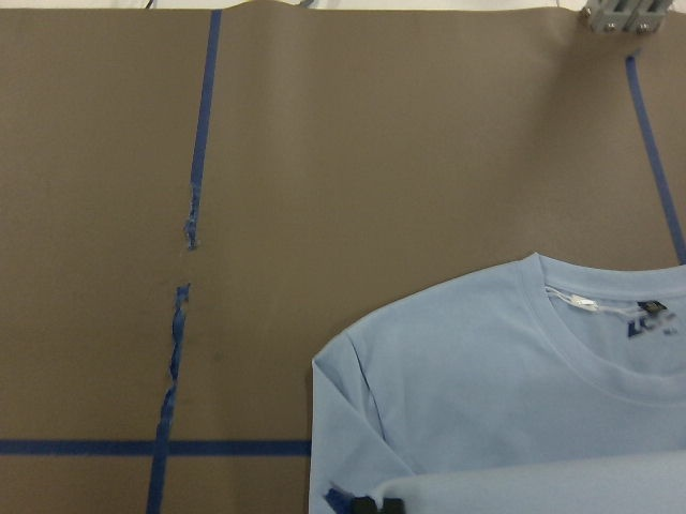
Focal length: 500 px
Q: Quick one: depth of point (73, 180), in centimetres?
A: Roughly 40.4 centimetres.
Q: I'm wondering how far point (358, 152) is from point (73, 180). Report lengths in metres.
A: It comes to 0.233 metres.
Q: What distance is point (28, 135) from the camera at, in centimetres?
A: I'd estimate 41.9 centimetres.
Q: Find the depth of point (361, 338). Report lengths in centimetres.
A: Depth: 35.5 centimetres.
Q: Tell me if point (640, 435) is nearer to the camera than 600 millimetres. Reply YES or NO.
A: YES
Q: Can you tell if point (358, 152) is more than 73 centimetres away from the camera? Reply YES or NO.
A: NO
